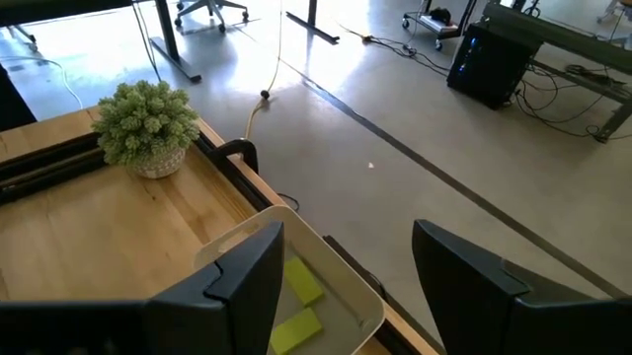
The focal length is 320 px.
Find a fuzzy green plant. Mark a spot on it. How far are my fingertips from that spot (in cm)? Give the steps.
Where the fingertips would meet: pixel (353, 232), depth ≈ 10.9 cm
Fuzzy green plant: pixel (145, 127), depth ≈ 45.5 cm
Ahead = object depth - fingertip depth = 45.5 - 10.9 = 34.6 cm
Right of the fingertips ≈ -26.4 cm
Down from the fingertips ≈ -9.1 cm
Distance = √(ahead² + right² + down²) = √(34.6² + (-26.4)² + (-9.1)²) = 44.5 cm
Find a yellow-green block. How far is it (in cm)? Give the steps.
Pixel: (299, 276)
Opposite edges: (288, 260), (314, 301)
Size in the image = √((314 - 288)² + (301 - 260)²) = 49 px
Real size ≈ 6.4 cm
Depth = focal length · real size / size in the image = 320 · 6.4 / 49 = 41.8 cm
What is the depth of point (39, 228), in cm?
44.9
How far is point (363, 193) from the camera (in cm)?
176.7
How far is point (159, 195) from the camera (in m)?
0.51
